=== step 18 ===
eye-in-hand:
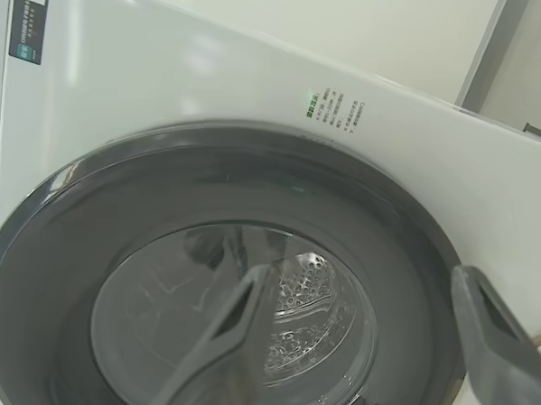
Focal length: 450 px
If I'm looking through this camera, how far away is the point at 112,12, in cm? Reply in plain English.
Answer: The point at 112,12 is at a depth of 36.6 centimeters.
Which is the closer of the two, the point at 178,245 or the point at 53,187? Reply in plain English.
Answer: The nearer to the camera, of the point at 178,245 and the point at 53,187, is the point at 53,187.
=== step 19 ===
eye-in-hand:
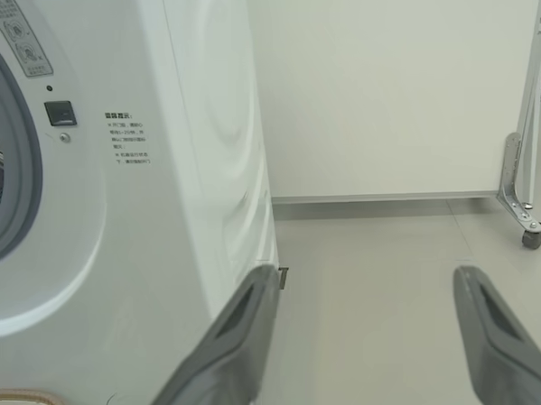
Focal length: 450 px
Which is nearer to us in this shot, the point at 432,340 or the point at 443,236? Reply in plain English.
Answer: Looking at the point at 432,340 and the point at 443,236, the camera sits closer to the point at 432,340.
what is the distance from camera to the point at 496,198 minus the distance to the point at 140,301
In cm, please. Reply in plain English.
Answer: The point at 496,198 is farther from the camera than the point at 140,301 by 58.4 centimeters.
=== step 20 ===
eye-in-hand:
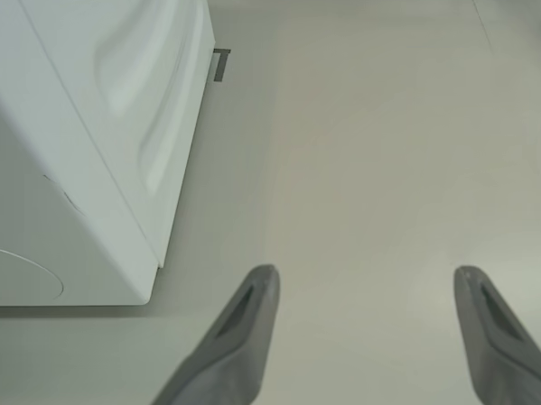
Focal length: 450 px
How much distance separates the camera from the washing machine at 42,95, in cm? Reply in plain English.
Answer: Measured from the camera, the washing machine at 42,95 is 27.4 centimeters away.
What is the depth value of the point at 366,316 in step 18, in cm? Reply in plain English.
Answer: Looking through the camera, the point at 366,316 in step 18 is about 45.8 centimeters away.
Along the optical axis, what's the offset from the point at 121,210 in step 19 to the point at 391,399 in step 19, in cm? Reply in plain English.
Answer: From the viewpoint, the point at 391,399 in step 19 is farther than the point at 121,210 in step 19 by approximately 17.6 centimeters.
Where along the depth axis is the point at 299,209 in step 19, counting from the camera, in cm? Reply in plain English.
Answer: From the lens, the point at 299,209 in step 19 is about 123.3 centimeters away.
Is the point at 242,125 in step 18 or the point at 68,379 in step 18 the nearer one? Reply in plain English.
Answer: Comparing the point at 242,125 in step 18 with the point at 68,379 in step 18, the nearer to the camera is the point at 242,125 in step 18.
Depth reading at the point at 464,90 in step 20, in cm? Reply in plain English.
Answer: The point at 464,90 in step 20 has a depth from the camera of 63.5 centimeters.
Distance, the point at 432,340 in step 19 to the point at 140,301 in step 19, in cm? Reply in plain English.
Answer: Measured point to point, the point at 432,340 in step 19 and the point at 140,301 in step 19 are 49.1 centimeters apart.
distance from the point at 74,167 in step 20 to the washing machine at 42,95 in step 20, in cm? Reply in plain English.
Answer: The point at 74,167 in step 20 and the washing machine at 42,95 in step 20 sit about 4.7 centimeters from each other.
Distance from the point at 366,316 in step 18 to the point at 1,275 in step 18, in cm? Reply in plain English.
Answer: A string stretched from the point at 1,275 in step 18 to the point at 366,316 in step 18 would measure 33.3 centimeters.
